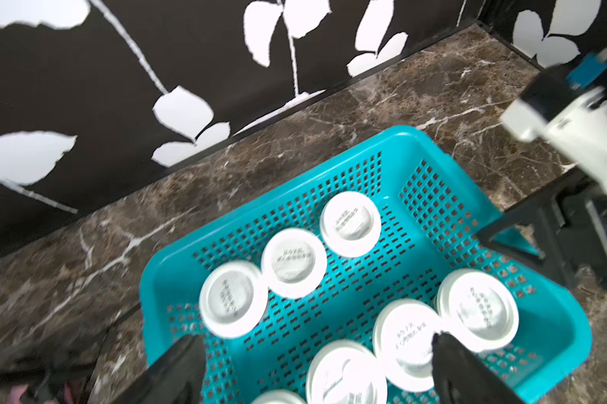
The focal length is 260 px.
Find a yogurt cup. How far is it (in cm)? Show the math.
Position in the image: (233, 301)
Edges: (199, 299), (267, 299)
Size in the image = 267 - 199 = 68 px
Real size: about 7.1 cm
Depth = focal length * real size / size in the image = 260 * 7.1 / 68 = 27.1 cm
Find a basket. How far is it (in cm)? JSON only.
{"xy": [434, 208], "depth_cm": 32.6}
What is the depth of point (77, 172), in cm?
40.3
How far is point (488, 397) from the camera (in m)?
0.07
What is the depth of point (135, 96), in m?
0.37
